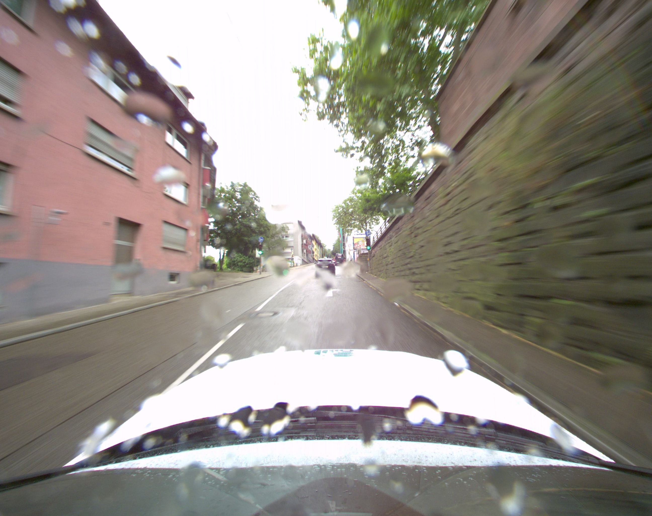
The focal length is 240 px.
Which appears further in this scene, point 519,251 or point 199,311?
point 199,311

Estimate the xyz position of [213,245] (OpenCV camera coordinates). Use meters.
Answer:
(-17.13, -1.66, 35.64)

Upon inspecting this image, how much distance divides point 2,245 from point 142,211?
5.06m

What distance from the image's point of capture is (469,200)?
665cm

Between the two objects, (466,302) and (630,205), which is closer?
(630,205)

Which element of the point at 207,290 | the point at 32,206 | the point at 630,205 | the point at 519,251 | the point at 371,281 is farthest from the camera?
the point at 371,281

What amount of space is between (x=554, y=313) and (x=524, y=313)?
0.57 m

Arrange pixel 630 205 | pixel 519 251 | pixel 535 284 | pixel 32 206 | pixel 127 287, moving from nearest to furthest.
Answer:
pixel 630 205 < pixel 535 284 < pixel 519 251 < pixel 32 206 < pixel 127 287

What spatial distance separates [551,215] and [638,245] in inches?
50.5

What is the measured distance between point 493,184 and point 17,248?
1246 centimetres

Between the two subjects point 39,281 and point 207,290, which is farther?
point 207,290

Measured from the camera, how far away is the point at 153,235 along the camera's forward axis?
38.7 feet

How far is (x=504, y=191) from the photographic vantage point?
5120 mm

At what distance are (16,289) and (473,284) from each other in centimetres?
1207

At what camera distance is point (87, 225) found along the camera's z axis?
28.4 ft

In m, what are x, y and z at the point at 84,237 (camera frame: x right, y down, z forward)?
(-8.63, -0.66, 8.54)

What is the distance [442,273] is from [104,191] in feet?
41.4

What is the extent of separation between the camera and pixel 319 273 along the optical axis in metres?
20.9

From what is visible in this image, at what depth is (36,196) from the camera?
7.21 metres

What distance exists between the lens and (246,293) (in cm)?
1186

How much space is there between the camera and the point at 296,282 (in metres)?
16.0

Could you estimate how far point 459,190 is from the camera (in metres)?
7.17

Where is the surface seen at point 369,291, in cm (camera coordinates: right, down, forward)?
(182, 161, 1136)
